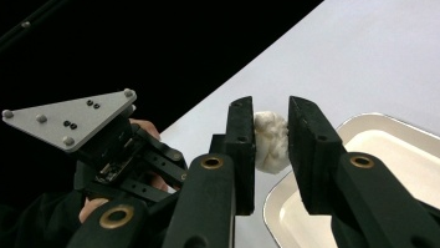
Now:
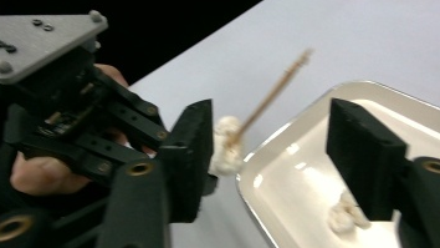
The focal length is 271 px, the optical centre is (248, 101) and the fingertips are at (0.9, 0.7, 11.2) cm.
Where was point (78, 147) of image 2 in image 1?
[122, 191]
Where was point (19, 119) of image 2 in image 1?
[83, 171]
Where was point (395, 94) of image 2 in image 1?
[401, 125]
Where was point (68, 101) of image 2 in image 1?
[115, 155]
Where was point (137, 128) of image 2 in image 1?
[165, 172]
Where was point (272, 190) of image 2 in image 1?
[295, 218]
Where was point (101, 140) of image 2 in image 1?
[138, 183]
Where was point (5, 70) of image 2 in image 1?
[70, 143]
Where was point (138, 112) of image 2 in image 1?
[167, 159]
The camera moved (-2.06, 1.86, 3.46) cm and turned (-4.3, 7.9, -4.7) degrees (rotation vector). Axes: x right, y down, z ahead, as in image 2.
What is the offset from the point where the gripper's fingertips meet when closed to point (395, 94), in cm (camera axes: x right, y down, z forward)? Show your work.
Same point in image 1: (401, 125)
Lens distortion: small
Without the rotation = (401, 125) rotated by (4.3, -7.9, 4.7) degrees = (353, 114)
Parallax in x = 353 - 395 = -42 px
Pixels from centre = 353 - 248 = 105 px
Depth = (focal length × move right - pixels from centre × move ahead) / parallax = (271 × (-2.06) - 105 × 3.46) / (-42) = (-558.26 - 363.3) / (-42) = -921.56 / (-42) = 21.9 cm
Right of the camera = (x - centre x) × depth / focal length = (395 - 248) × 21.9 / 271 = 11.9 cm
Down from the camera = (y - centre y) × depth / focal length = (94 - 101) × 21.9 / 271 = -0.6 cm
Offset = (right, down, depth) - fingertips = (11.9, -0.6, 21.9) - (0.9, 0.7, 11.2) = (11.0, -1.3, 10.7) cm
If I closed now, would that point be between the fingertips? no
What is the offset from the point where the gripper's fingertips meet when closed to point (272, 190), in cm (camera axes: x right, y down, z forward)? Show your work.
Same point in image 1: (295, 218)
Lens distortion: small
Without the rotation = (295, 218) rotated by (4.3, -7.9, 4.7) degrees = (248, 195)
Parallax in x = 248 - 272 = -24 px
Pixels from centre = 248 - 248 = 0 px
Depth = (focal length × move right - pixels from centre × move ahead) / parallax = (271 × (-2.06) - 0 × 3.46) / (-24) = (-558.26 - 0) / (-24) = -558.26 / (-24) = 23.3 cm
Right of the camera = (x - centre x) × depth / focal length = (272 - 248) × 23.3 / 271 = 2.1 cm
Down from the camera = (y - centre y) × depth / focal length = (190 - 101) × 23.3 / 271 = 7.7 cm
Offset = (right, down, depth) - fingertips = (2.1, 7.7, 23.3) - (0.9, 0.7, 11.2) = (1.2, 7.0, 12.1) cm
If I closed now, would that point be between the fingertips? no
